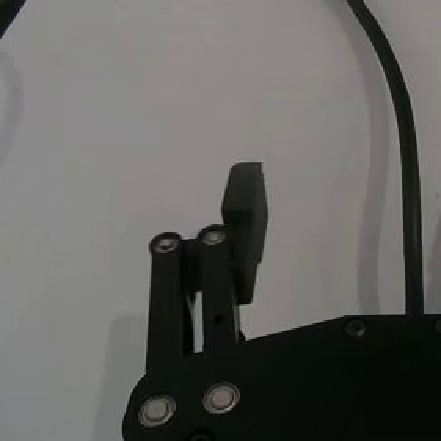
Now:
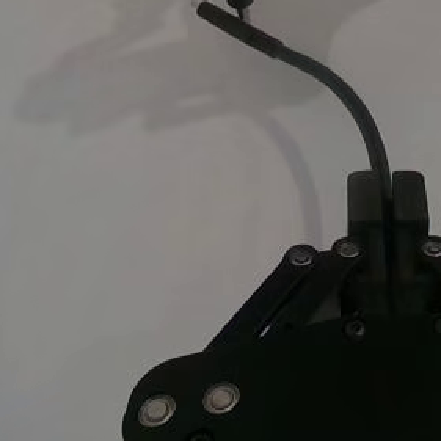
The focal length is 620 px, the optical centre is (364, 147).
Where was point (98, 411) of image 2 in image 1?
[116, 271]
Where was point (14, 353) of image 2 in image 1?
[36, 208]
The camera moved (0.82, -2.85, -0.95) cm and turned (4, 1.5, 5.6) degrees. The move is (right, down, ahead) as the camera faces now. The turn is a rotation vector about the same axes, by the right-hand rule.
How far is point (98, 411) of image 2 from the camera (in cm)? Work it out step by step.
Match in image 1: (116, 271)
Lens distortion: small
Without the rotation = (116, 271) rotated by (-4, -1.5, -5.6) degrees = (108, 344)
Disparity in y = 344 − 411 = -67 px
Pixels from centre = 344 − 147 = 197 px
Depth = (focal length × move down − pixels from centre × move ahead) / disparity = (620 × (-2.85) − 197 × (-0.95)) / (-67) = (-1767 − (-187.15)) / (-67) = -1579.85 / (-67) = 23.6 cm
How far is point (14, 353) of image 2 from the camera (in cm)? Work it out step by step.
Match in image 1: (36, 208)
Lens distortion: small
Without the rotation = (36, 208) rotated by (-4, -1.5, -5.6) degrees = (21, 287)
Disparity in y = 287 − 353 = -66 px
Pixels from centre = 287 − 147 = 140 px
Depth = (focal length × move down − pixels from centre × move ahead) / disparity = (620 × (-2.85) − 140 × (-0.95)) / (-66) = (-1767 − (-133)) / (-66) = -1634 / (-66) = 24.8 cm
